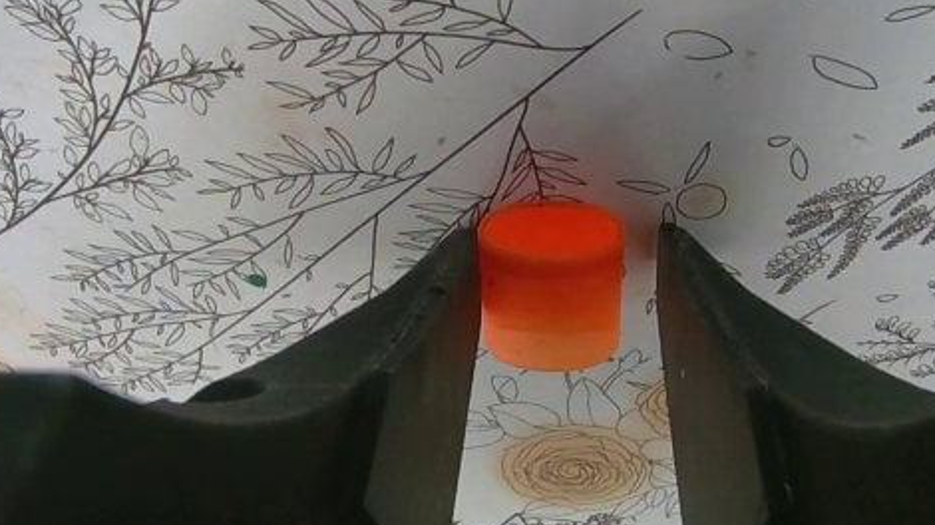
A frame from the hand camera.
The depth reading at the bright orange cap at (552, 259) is 0.135 meters.
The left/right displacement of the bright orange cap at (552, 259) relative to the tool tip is 0.003 meters left.
